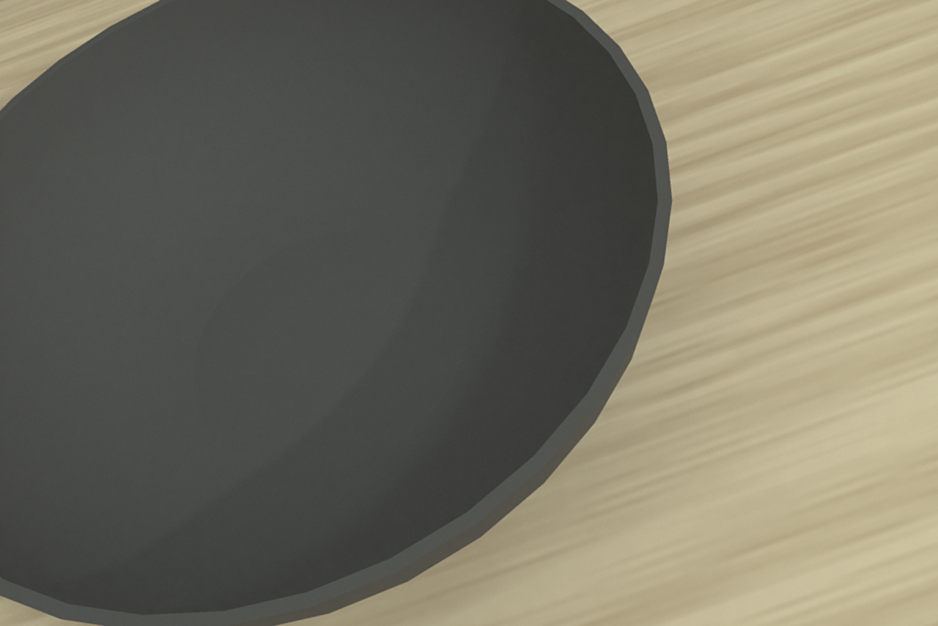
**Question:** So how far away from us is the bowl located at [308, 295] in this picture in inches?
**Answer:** Approx. 12.0 inches.

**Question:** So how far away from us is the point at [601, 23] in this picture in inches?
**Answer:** Approx. 13.7 inches.

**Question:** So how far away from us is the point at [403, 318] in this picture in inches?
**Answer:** Approx. 11.5 inches.

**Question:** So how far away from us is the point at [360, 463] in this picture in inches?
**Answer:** Approx. 10.7 inches.

